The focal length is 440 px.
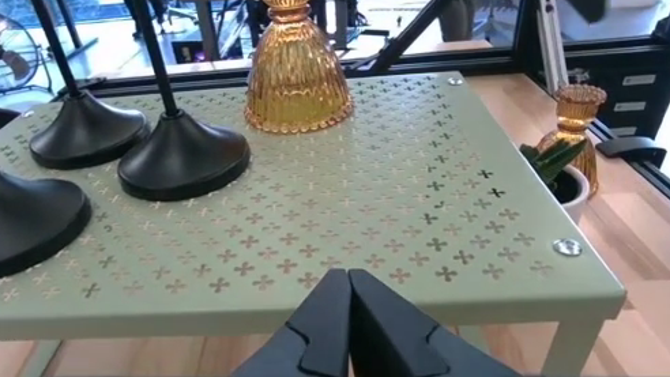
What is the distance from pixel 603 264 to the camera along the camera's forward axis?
158mm

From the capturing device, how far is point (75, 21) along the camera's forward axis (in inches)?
170.91

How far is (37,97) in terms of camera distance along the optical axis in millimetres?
3423

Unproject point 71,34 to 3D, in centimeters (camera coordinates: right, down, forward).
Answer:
(-253.7, -148.1, 416.2)

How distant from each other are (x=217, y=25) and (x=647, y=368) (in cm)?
200.4

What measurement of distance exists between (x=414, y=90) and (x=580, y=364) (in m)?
0.196

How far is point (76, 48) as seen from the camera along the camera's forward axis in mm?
4011

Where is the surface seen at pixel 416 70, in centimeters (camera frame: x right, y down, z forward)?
(12.8, -18.8, 72.5)

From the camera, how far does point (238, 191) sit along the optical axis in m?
0.212

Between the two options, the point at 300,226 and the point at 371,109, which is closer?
the point at 300,226

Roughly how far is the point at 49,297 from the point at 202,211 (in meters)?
0.070

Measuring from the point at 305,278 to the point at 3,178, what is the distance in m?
0.139

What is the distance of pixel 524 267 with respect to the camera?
15.8cm

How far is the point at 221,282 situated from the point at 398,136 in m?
0.135

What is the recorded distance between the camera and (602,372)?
11.03 inches

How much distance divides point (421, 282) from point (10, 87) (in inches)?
168.92

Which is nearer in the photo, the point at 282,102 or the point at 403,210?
the point at 403,210

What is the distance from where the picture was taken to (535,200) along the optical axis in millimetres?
192

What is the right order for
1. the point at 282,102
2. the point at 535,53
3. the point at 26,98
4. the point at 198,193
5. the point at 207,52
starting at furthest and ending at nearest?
the point at 26,98 → the point at 207,52 → the point at 535,53 → the point at 282,102 → the point at 198,193

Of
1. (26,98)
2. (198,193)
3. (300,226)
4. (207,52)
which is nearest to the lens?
(300,226)

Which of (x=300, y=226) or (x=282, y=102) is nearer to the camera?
(x=300, y=226)

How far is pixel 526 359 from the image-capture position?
29.1 centimetres

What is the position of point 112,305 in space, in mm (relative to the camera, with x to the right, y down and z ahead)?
(-80, 42, 151)
